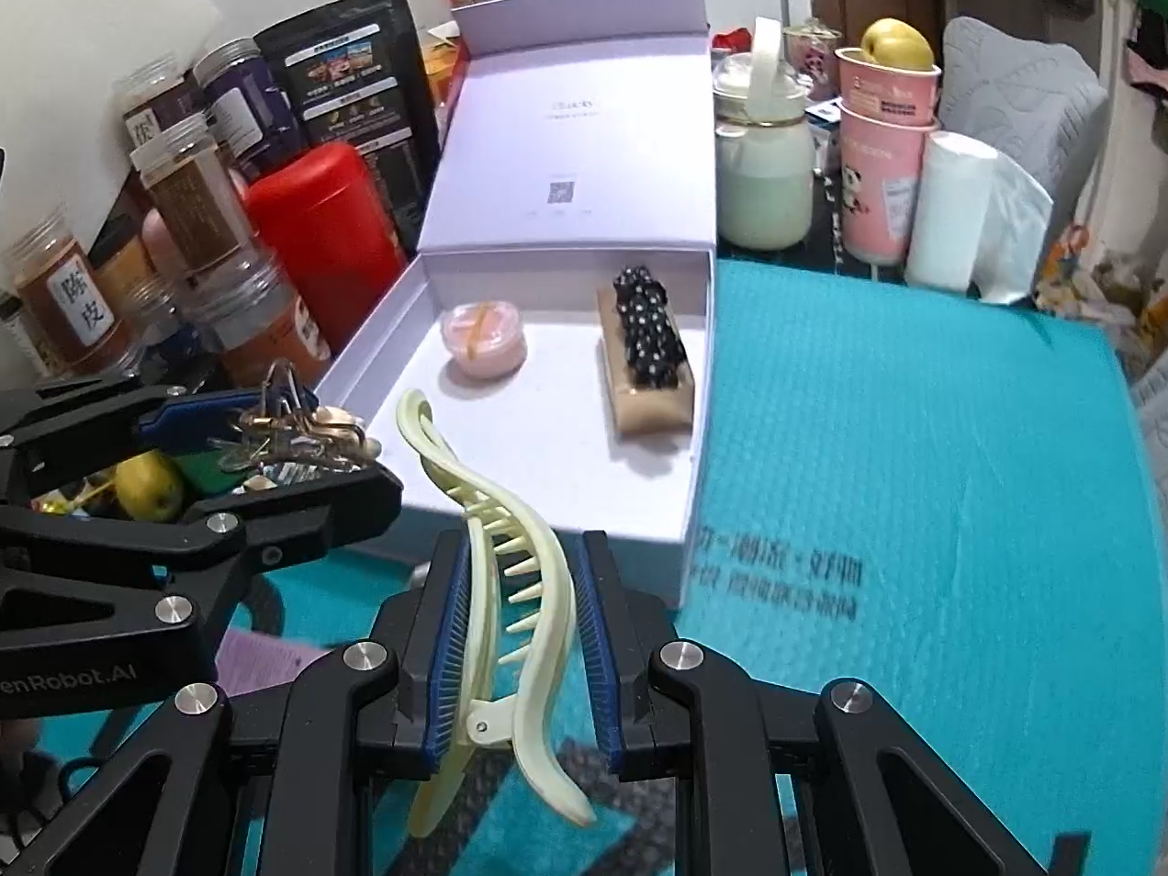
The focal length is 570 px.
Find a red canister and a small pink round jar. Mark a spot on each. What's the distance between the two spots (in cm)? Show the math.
Red canister: pixel (322, 216), depth ≈ 37.6 cm
Small pink round jar: pixel (480, 336), depth ≈ 36.5 cm
Offset across the image ≈ 14.9 cm
Depth offset = 37.6 - 36.5 = 1.1 cm
Total distance = sqrt(offset across the image^2 + depth offset^2) = sqrt(14.9^2 + 1.1^2) = 14.9 cm
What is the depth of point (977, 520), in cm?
22.4
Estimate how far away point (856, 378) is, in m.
0.312
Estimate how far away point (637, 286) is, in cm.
31.2
